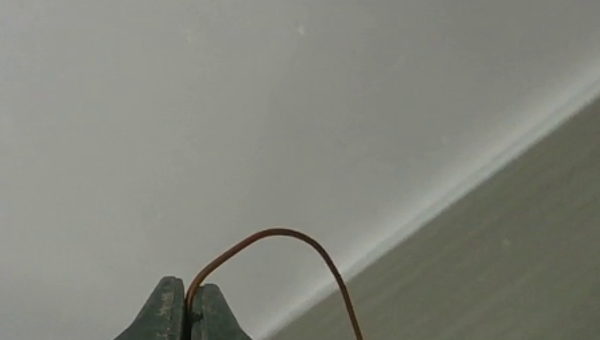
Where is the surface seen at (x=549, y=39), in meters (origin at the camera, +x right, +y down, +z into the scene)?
(0.209, -0.110, 0.553)

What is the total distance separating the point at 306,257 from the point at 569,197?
23.1 cm

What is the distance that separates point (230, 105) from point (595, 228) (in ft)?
0.992

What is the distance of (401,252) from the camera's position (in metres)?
0.577

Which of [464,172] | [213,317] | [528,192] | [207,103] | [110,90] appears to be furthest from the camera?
[464,172]

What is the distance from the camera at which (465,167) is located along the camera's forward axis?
58.8 centimetres

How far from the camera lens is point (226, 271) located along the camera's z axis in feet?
1.833

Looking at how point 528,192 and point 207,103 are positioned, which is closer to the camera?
point 207,103

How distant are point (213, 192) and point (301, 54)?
13.8 cm

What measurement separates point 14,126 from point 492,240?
41.2 centimetres

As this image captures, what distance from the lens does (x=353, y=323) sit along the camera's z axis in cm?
54.2

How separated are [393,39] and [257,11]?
119mm

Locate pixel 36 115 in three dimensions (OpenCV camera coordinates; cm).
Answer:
(-20.1, -4.3, 42.1)

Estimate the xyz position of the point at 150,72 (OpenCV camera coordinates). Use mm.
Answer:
(-116, -75, 439)

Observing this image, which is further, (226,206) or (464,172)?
(464,172)

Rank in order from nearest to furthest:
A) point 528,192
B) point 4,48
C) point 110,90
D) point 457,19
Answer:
point 4,48, point 110,90, point 457,19, point 528,192

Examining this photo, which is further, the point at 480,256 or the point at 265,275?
the point at 265,275

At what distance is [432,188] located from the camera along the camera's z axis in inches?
23.22

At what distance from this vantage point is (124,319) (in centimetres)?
54.6

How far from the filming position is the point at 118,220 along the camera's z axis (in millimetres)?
489

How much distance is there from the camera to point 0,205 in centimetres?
44.4

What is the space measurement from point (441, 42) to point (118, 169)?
0.288 m

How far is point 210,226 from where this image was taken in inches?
20.74
